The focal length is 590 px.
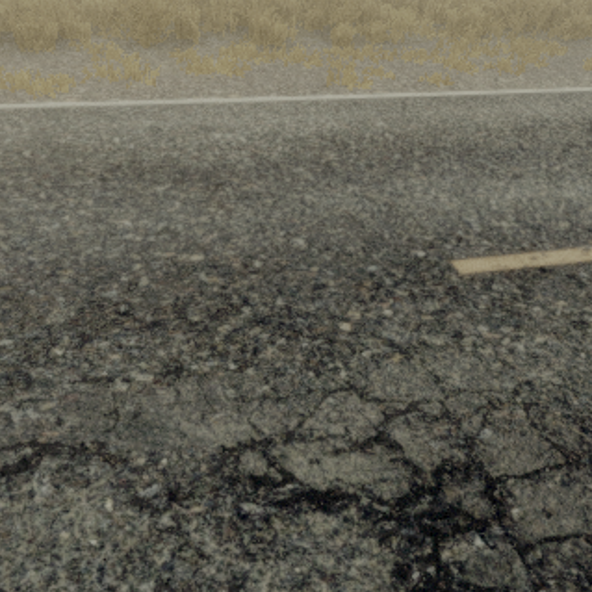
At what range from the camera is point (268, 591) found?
8.64 feet

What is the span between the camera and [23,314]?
12.2 feet

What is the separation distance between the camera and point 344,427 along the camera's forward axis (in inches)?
137

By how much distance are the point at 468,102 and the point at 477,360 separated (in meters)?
4.93

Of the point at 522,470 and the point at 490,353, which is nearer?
the point at 522,470

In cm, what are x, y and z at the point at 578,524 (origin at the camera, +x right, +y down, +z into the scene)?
(149, 124, 327)

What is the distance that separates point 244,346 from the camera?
3859 mm

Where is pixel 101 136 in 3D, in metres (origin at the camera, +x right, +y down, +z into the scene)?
(-1.98, -1.57, 6.00)

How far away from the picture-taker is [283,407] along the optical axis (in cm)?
351

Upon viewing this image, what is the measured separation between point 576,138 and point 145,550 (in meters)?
6.82

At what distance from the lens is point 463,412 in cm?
374

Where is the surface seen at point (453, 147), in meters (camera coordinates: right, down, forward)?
(1.60, -1.50, 6.86)

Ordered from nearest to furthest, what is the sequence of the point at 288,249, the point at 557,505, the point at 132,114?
the point at 557,505, the point at 288,249, the point at 132,114

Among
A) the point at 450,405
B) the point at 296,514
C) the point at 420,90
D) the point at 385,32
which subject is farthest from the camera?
the point at 385,32

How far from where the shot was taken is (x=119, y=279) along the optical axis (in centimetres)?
418

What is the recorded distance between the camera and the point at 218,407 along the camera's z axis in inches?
135

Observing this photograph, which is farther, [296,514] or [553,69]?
[553,69]

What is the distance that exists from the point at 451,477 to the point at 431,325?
128 cm

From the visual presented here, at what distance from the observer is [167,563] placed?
2.63 metres

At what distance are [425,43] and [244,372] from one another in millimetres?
8429

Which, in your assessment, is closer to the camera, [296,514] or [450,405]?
[296,514]

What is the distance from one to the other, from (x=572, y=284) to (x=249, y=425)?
302cm

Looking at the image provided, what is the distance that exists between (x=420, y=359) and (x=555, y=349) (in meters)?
1.01
